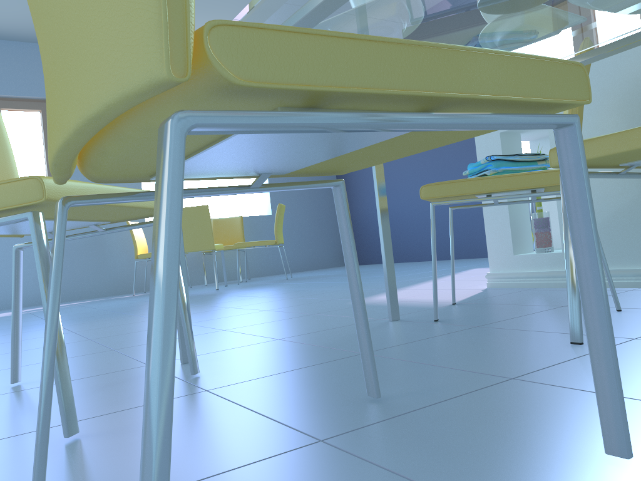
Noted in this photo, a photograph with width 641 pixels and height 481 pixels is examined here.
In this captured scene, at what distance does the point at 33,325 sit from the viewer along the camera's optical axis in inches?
114

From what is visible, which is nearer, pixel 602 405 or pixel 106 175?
pixel 602 405

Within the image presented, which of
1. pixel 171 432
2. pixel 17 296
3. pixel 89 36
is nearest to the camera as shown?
pixel 171 432

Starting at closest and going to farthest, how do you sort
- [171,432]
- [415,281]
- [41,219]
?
1. [171,432]
2. [41,219]
3. [415,281]

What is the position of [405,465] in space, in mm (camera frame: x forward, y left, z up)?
(572, -87, -231)

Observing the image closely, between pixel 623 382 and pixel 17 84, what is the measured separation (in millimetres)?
5773

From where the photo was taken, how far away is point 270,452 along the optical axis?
0.65 meters

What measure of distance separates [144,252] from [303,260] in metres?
2.05

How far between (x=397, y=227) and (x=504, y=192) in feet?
15.3

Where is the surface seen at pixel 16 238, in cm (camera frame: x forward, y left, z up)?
(513, 281, 2)

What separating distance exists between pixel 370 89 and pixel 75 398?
0.93 metres

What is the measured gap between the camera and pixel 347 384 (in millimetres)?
932

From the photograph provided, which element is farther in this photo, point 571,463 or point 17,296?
point 17,296

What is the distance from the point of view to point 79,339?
6.62 feet

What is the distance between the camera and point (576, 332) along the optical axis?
1046 mm

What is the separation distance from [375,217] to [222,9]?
278 centimetres

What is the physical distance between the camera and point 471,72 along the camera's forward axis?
43 cm

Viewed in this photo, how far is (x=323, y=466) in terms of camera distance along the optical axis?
1.94ft

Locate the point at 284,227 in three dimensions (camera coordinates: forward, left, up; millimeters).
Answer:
(6632, 430, 153)

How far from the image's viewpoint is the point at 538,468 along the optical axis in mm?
529

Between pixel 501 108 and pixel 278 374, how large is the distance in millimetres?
736

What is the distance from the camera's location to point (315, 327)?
1683 millimetres

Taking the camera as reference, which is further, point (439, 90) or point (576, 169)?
point (576, 169)
